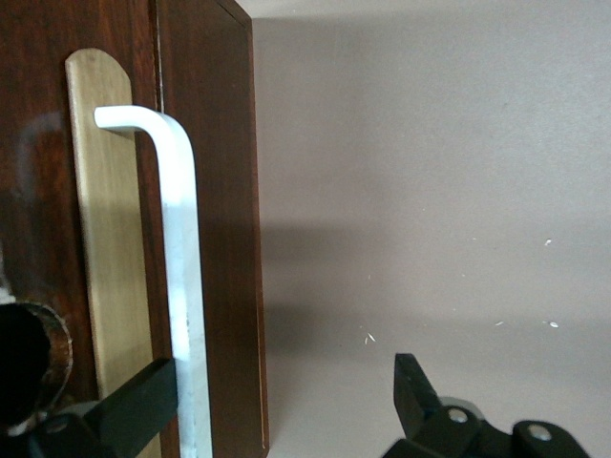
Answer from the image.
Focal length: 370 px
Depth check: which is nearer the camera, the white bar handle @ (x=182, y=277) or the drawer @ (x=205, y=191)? the white bar handle
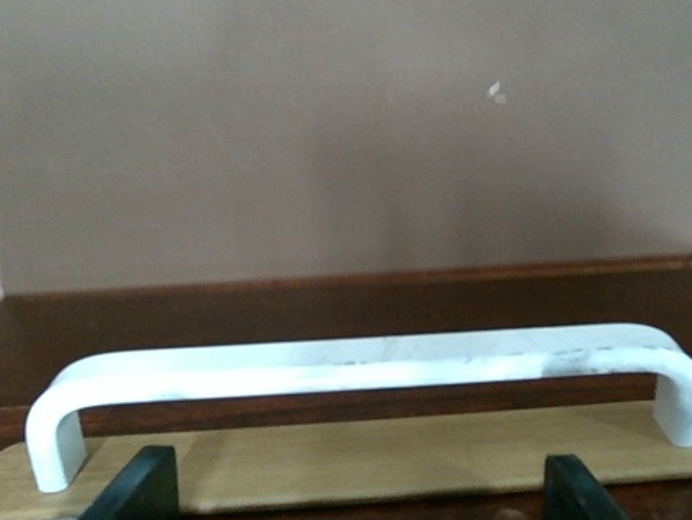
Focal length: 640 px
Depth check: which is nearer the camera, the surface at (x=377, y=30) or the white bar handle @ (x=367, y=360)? the white bar handle @ (x=367, y=360)
